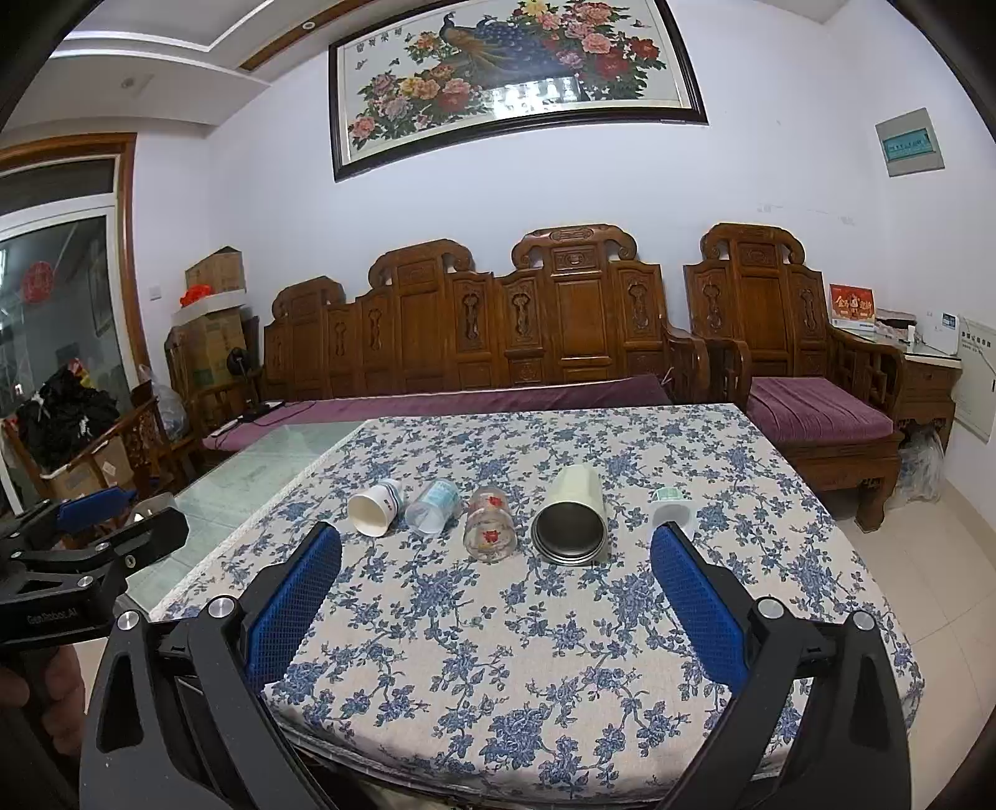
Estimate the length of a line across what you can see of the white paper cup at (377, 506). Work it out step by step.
Physical size ≈ 6.4 cm
Endpoints: (367, 489), (389, 527)
Size in the image = √((389 − 367)² + (527 − 489)²) = 44 px
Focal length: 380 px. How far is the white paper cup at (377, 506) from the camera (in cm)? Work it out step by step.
Distance from the camera = focal length × physical size / size in the image = 380 × 6.4 / 44 = 55.3 cm
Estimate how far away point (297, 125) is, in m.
1.507
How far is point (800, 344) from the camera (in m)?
1.228
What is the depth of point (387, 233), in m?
1.651
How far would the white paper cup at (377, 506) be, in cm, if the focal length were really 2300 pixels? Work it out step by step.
Distance from the camera = focal length × physical size / size in the image = 2300 × 6.4 / 44 = 334.5 cm
